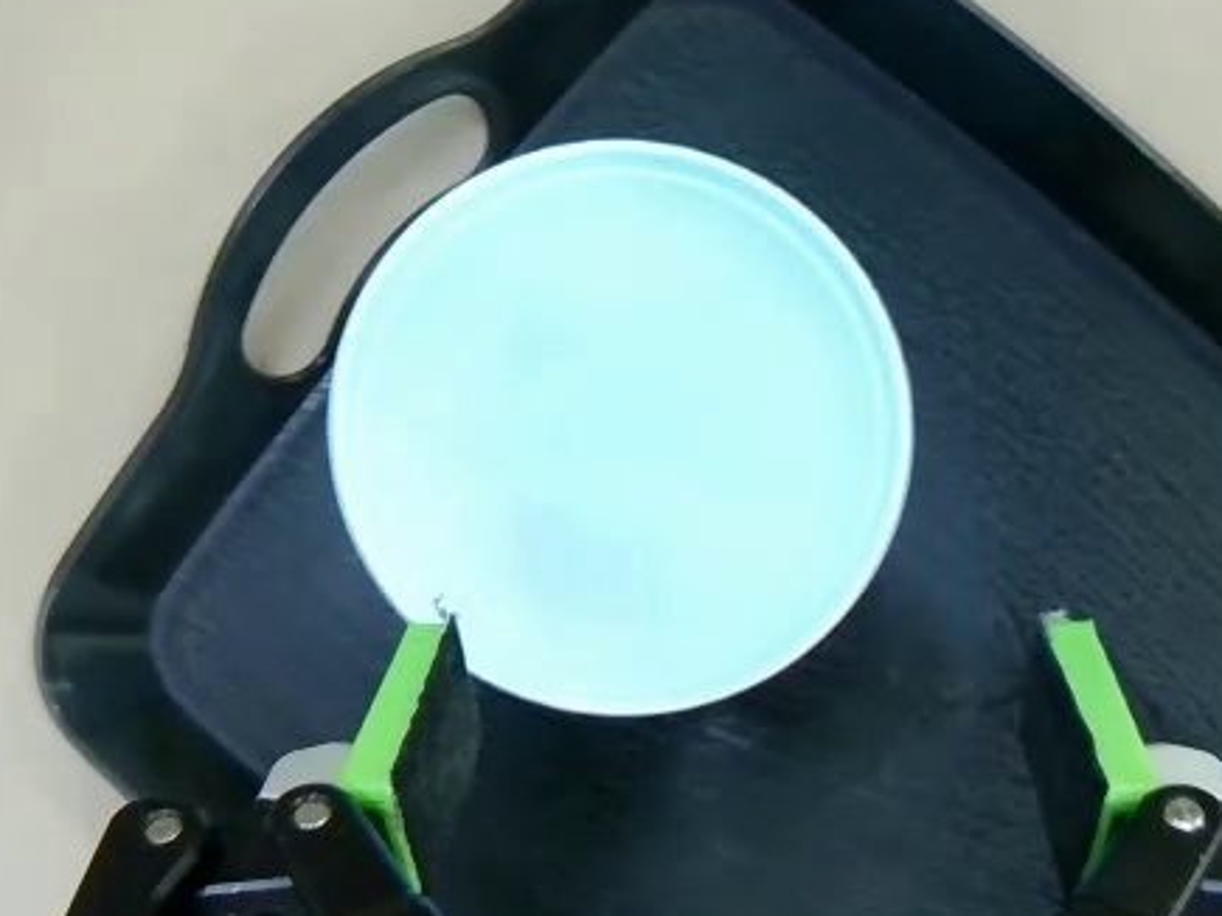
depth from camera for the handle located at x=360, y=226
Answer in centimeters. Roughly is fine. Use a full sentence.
The handle located at x=360, y=226 lies at roughly 25 cm from the camera.
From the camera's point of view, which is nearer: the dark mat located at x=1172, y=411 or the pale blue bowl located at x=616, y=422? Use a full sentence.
Of the pale blue bowl located at x=616, y=422 and the dark mat located at x=1172, y=411, the one nearer the lens is the pale blue bowl.
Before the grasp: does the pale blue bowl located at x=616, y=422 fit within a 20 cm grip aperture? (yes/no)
yes
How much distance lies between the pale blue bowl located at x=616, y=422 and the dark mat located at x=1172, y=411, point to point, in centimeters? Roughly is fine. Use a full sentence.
Between the pale blue bowl located at x=616, y=422 and the dark mat located at x=1172, y=411, the distance is 16 cm.
